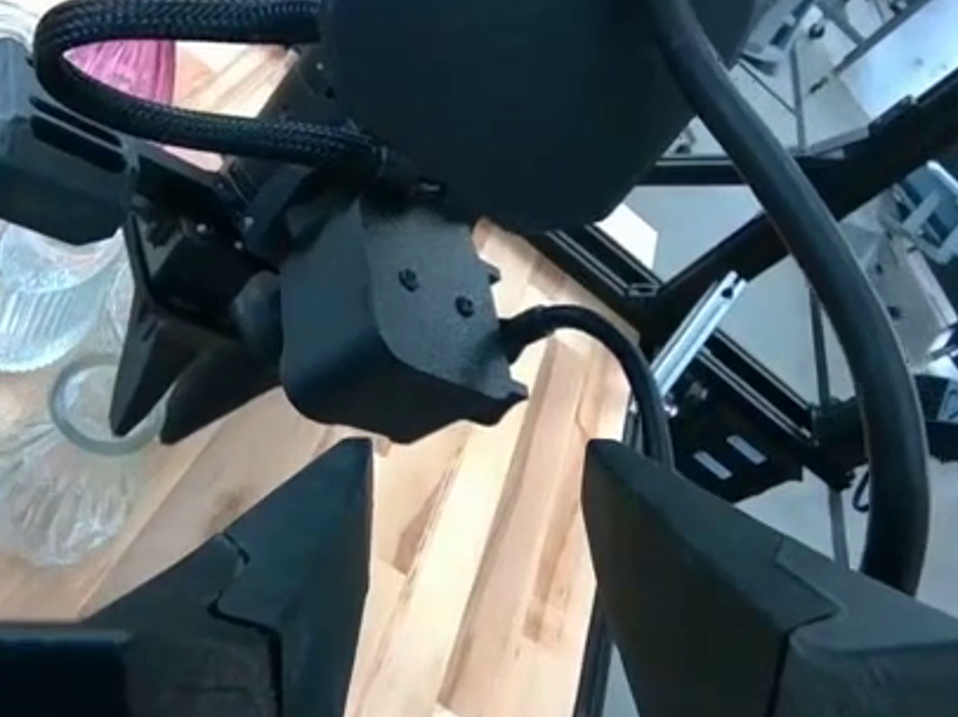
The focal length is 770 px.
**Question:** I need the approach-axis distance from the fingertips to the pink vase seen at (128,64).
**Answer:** 12.6 inches

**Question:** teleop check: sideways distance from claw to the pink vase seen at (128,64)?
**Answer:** 6.4 inches left

